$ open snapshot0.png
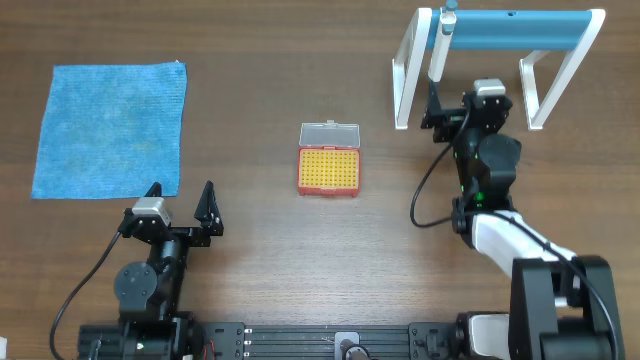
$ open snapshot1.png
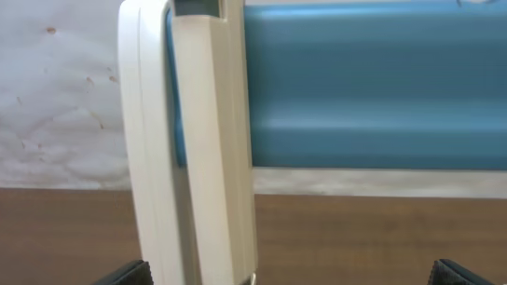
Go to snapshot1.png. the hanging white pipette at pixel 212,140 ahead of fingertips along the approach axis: 1.5 inches
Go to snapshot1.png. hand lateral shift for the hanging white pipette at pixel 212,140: left 1.3 inches
